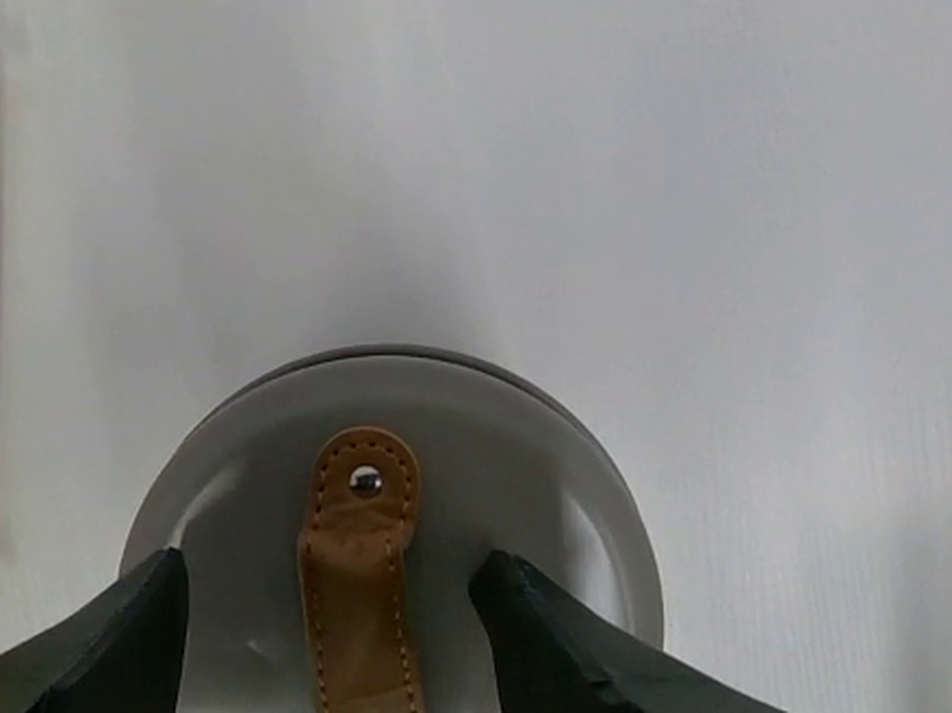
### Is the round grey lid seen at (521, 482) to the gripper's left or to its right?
right

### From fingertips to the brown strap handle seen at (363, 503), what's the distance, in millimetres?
13 mm

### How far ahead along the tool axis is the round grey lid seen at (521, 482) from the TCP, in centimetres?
1.5 cm

